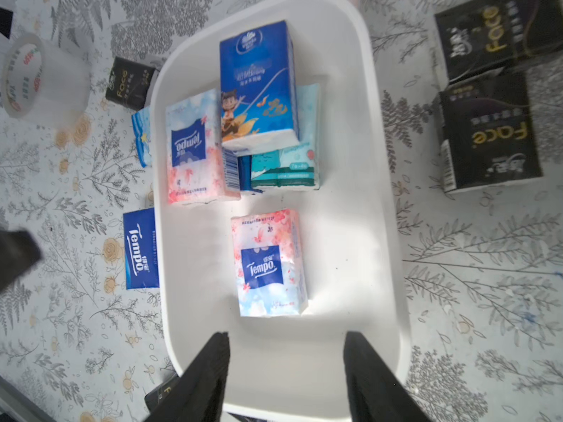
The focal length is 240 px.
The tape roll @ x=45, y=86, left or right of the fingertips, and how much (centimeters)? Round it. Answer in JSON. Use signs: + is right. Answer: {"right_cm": -28}
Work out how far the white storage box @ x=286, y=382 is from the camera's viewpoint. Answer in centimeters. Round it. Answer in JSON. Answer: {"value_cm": 17}
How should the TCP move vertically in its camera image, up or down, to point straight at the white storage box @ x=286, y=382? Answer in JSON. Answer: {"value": "down"}
